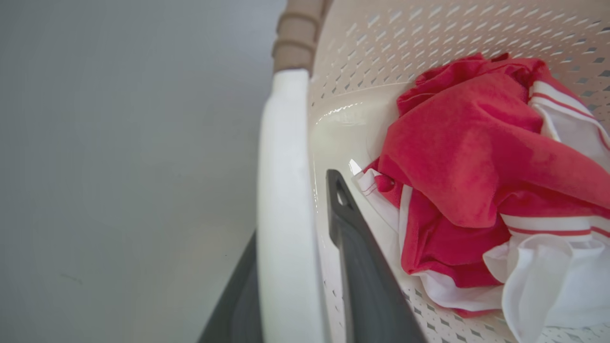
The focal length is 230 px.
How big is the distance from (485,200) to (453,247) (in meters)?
0.043

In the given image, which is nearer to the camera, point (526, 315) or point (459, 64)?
point (526, 315)

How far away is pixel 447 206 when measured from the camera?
0.454 feet

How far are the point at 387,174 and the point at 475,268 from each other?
0.087 meters

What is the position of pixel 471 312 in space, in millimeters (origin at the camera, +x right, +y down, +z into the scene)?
(111, 100, 149)

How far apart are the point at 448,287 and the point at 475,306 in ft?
0.060

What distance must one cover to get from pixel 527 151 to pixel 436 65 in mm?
99

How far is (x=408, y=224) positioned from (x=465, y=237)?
38 mm

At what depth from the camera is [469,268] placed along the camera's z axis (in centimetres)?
15.7

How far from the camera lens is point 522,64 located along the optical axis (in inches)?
6.60

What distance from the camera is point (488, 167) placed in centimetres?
13.7

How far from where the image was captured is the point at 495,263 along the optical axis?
142 mm

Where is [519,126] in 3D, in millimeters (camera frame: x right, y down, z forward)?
(131, -23, 138)

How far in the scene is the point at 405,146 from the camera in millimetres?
152

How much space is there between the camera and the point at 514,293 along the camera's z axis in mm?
127

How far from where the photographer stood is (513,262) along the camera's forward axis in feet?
0.416

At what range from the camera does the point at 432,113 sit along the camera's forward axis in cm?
14.6

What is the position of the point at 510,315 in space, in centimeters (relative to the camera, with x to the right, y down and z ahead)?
(11.7, 8.7, 12.6)
